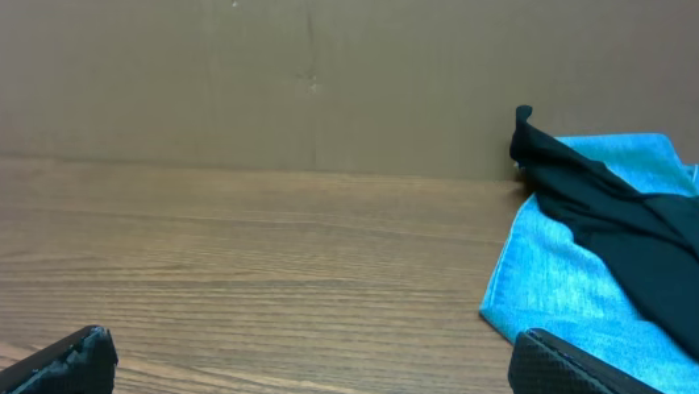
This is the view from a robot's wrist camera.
* **measured fingertip distance to the blue denim garment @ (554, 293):** 35.7 cm
